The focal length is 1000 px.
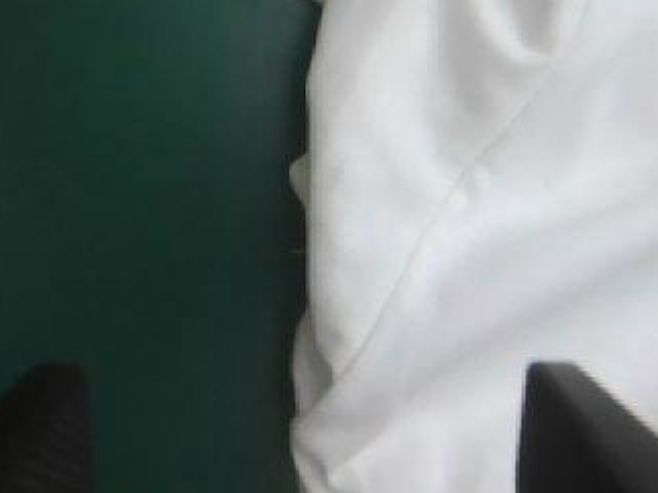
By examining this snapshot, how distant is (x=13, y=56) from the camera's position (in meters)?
0.249

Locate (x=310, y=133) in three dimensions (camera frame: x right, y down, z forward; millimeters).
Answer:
(-4, -26, 233)

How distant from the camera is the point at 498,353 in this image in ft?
0.835

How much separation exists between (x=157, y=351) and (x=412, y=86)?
94 millimetres

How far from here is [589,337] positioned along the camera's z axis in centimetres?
26.4

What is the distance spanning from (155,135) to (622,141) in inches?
4.61

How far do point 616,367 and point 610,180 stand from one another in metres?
0.049

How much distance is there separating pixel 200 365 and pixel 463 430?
6.8 centimetres

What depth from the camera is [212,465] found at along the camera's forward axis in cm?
26.4

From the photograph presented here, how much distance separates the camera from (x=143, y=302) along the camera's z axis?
0.847 feet

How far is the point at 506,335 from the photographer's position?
25.3 cm

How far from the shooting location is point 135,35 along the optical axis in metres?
0.252

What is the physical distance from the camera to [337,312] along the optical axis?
23.2 cm

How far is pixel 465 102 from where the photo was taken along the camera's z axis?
0.759 feet

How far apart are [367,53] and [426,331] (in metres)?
0.067

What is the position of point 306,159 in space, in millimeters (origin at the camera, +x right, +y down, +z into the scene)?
(-6, -22, 256)

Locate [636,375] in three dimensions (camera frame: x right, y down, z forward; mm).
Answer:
(79, 33, 267)

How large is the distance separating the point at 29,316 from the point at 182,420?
4.7cm
